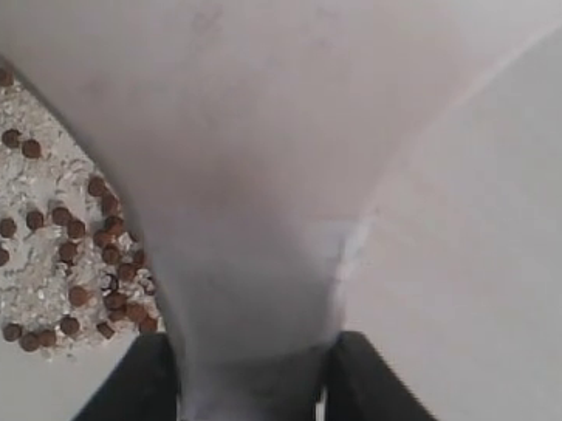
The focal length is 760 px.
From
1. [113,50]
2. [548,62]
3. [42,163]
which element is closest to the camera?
[113,50]

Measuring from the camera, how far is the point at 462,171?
29.2 centimetres

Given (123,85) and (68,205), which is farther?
(68,205)

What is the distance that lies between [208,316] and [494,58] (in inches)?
1.88

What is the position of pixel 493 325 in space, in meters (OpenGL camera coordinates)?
(0.079, -0.043, -0.294)

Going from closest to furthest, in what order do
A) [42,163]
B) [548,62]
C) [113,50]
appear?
[113,50], [548,62], [42,163]

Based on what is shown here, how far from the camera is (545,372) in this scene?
293 millimetres

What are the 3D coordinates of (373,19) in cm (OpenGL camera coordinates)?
(1.1, 2.2, -8.7)

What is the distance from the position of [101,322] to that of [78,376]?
2.6 centimetres

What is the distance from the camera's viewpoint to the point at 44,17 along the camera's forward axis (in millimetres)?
84

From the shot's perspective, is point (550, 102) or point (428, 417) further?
point (550, 102)

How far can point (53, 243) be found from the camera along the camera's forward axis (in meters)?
0.318

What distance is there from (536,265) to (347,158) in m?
0.218

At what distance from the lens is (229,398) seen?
0.345 feet

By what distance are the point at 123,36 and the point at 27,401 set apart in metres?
0.276

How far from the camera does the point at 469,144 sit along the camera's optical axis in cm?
29.1

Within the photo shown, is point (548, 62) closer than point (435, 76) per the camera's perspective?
No

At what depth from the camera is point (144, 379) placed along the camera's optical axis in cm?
9.9

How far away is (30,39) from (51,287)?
0.817 feet

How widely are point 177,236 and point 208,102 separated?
18 millimetres

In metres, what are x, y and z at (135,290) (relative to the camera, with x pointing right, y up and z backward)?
(-0.060, -0.033, -0.315)

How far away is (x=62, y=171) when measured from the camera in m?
0.314

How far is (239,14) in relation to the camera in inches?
3.37
